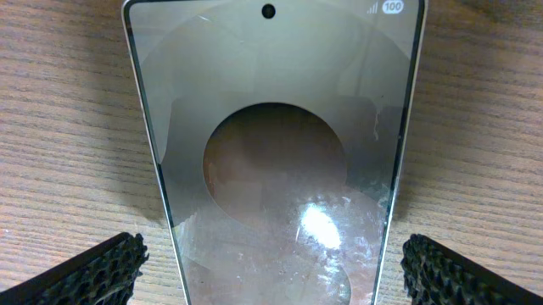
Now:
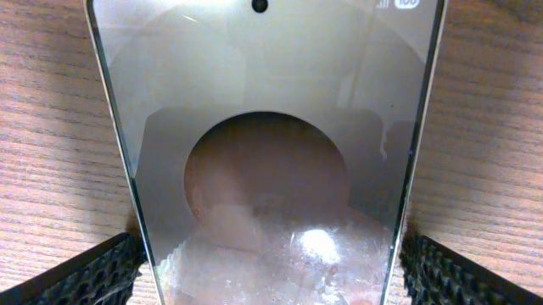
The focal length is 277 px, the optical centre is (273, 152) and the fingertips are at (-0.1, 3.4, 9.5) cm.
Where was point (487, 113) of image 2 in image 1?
[469, 103]
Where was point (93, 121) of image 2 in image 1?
[124, 113]
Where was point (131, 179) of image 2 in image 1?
[158, 164]
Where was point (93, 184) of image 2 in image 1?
[123, 168]
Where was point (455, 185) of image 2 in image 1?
[442, 169]
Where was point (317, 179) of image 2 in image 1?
[319, 162]
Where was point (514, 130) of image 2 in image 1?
[494, 118]
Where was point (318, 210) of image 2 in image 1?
[320, 189]
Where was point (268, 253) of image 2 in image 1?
[276, 228]
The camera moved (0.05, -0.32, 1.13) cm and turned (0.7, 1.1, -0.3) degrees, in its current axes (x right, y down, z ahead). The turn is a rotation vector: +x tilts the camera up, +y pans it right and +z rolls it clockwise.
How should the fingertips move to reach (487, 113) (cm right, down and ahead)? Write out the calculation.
In image 1: (469, 103)
Lens distortion: small
Without the rotation = (469, 103) rotated by (-0.7, -1.1, 0.3) degrees = (461, 108)
Disparity in x = 461 − 487 = -26 px
Pixels from centre = 461 − 273 = 188 px
Depth = (focal length × move right − pixels from centre × move ahead) ÷ disparity = (277 × 0.05 − 188 × 1.13) ÷ (-26) = (13.85 − 212.44) ÷ (-26) = -198.59 ÷ (-26) = 7.6 cm
Right of the camera = (x − centre x) × depth ÷ focal length = (487 − 273) × 7.6 ÷ 277 = 5.9 cm
Down from the camera = (y − centre y) × depth ÷ focal length = (113 − 152) × 7.6 ÷ 277 = -1.1 cm
Offset = (right, down, depth) − fingertips = (5.9, -1.1, 7.6) − (-0.1, 3.4, 9.5) = (6.0, -4.5, -1.9) cm
Would closing now pinch that exact spot? no
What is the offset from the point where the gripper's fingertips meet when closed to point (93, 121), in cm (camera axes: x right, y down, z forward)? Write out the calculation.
In image 1: (124, 113)
Lens distortion: small
Without the rotation = (124, 113) rotated by (-0.7, -1.1, 0.3) degrees = (118, 115)
Disparity in x = 118 − 93 = 25 px
Pixels from centre = 118 − 273 = -155 px
Depth = (focal length × move right − pixels from centre × move ahead) ÷ disparity = (277 × 0.05 − (-155) × 1.13) ÷ 25 = (13.85 − (-175.15)) ÷ 25 = 189 ÷ 25 = 7.6 cm
Right of the camera = (x − centre x) × depth ÷ focal length = (93 − 273) × 7.6 ÷ 277 = -4.9 cm
Down from the camera = (y − centre y) × depth ÷ focal length = (121 − 152) × 7.6 ÷ 277 = -0.9 cm
Offset = (right, down, depth) − fingertips = (-4.9, -0.9, 7.6) − (-0.1, 3.4, 9.5) = (-4.8, -4.3, -1.9) cm
Would closing now pinch that exact spot? no
